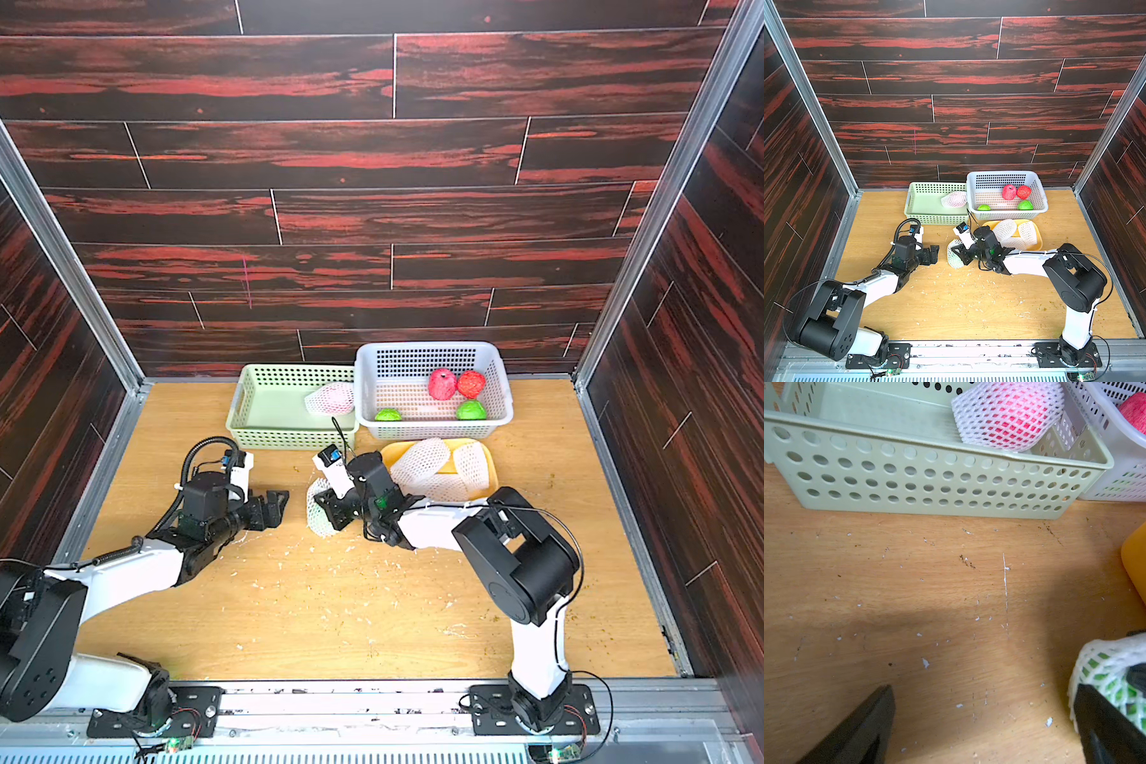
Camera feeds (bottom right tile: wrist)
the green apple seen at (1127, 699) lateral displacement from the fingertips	Right by 3.8 inches
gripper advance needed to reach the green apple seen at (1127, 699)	1.1 inches
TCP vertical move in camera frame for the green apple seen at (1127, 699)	Down
